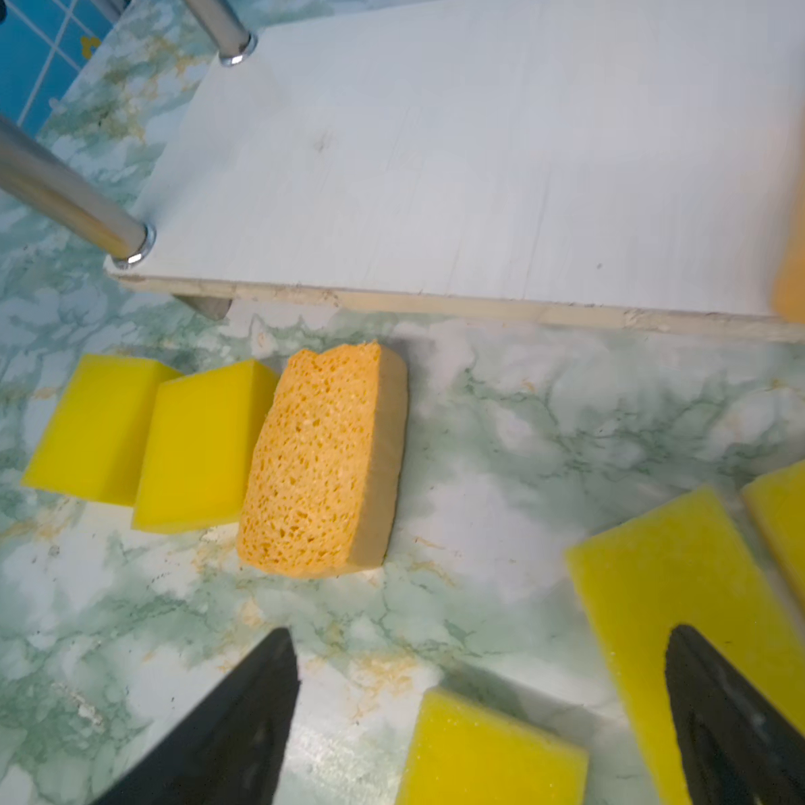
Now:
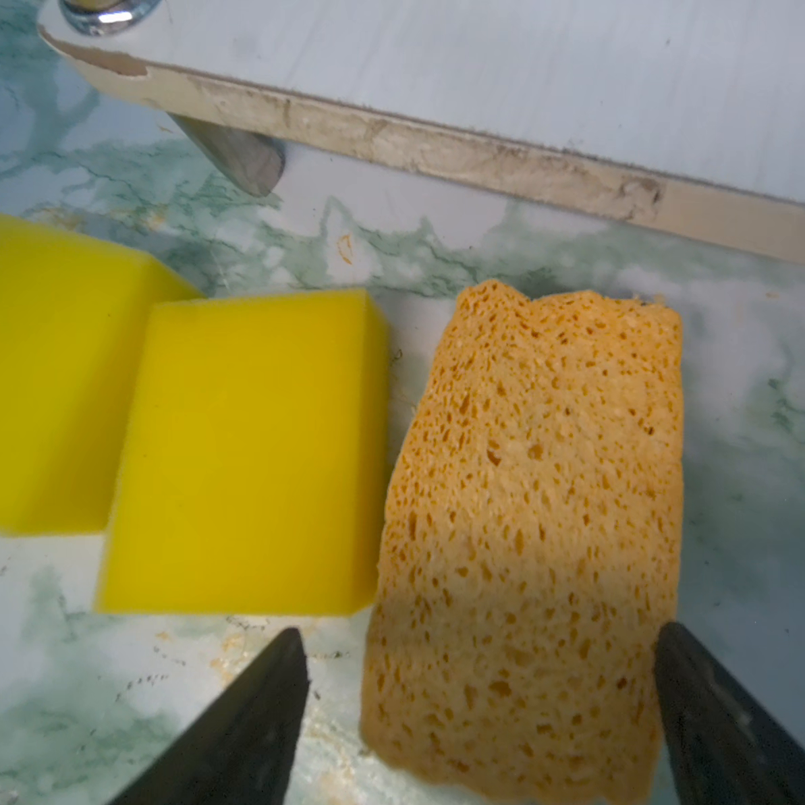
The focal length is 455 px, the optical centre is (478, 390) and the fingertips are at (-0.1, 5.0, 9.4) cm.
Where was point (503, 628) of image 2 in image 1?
[296, 502]
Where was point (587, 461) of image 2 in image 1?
[337, 422]
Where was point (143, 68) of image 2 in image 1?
[144, 279]
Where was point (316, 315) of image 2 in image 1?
[229, 376]
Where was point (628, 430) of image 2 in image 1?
[355, 404]
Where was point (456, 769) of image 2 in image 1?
[274, 562]
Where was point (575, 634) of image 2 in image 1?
[325, 499]
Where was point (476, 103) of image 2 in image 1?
[267, 271]
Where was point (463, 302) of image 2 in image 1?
[291, 361]
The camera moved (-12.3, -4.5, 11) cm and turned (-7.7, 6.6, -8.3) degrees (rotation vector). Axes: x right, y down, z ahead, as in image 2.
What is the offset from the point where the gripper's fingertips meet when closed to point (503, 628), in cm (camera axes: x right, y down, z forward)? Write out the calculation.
Same point in image 1: (296, 502)
Lens distortion: small
Corrected for the turn = (296, 502) rotated by (7.7, -6.6, 8.3) degrees = (226, 411)
Disparity in x = 226 − 503 = -277 px
Pixels from centre = 226 − 478 = -252 px
Depth = (focal length × move right − pixels from centre × move ahead) / disparity = (455 × (-12.3) − (-252) × 11) / (-277) = (-5596.5 − (-2772)) / (-277) = -2824.5 / (-277) = 10.2 cm
Right of the camera ≈ 0.6 cm
Down from the camera ≈ 5.0 cm
From the fingertips = (right, down, depth) − fingertips = (0.6, 5.0, 10.2) − (-0.1, 5.0, 9.4) = (0.7, 0.0, 0.8) cm
Is that point where the fingertips would close? maybe
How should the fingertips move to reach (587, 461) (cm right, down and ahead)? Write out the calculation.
Same point in image 1: (337, 422)
Lens distortion: small
Corrected for the turn = (337, 422) rotated by (7.7, -6.6, 8.3) degrees = (278, 335)
Disparity in x = 278 − 587 = -309 px
Pixels from centre = 278 − 478 = -200 px
Depth = (focal length × move right − pixels from centre × move ahead) / disparity = (455 × (-12.3) − (-200) × 11) / (-309) = (-5596.5 − (-2200)) / (-309) = -3396.5 / (-309) = 11.0 cm
Right of the camera = (x − centre x) × depth / focal length = (587 − 478) × 11.0 / 455 = 2.6 cm
Down from the camera = (y − centre y) × depth / focal length = (461 − 390) × 11.0 / 455 = 1.7 cm
From the fingertips = (right, down, depth) − fingertips = (2.6, 1.7, 11.0) − (-0.1, 5.0, 9.4) = (2.7, -3.3, 1.6) cm
Is that point where the fingertips would close? no
